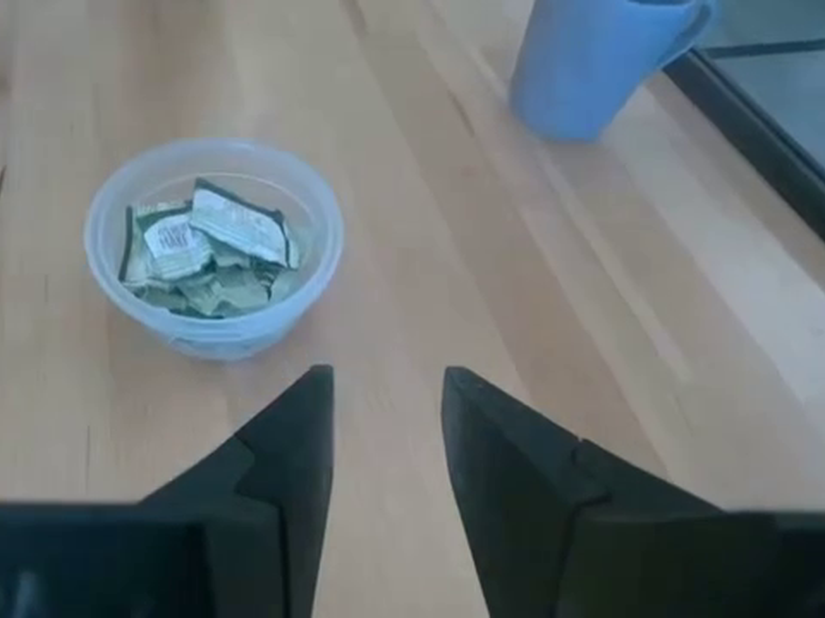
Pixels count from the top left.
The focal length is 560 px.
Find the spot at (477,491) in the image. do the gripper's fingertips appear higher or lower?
higher
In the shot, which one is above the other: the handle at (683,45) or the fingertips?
the handle at (683,45)
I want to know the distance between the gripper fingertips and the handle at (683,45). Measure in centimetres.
36.4 centimetres
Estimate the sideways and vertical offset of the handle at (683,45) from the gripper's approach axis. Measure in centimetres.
right by 20.6 centimetres, up by 8.9 centimetres
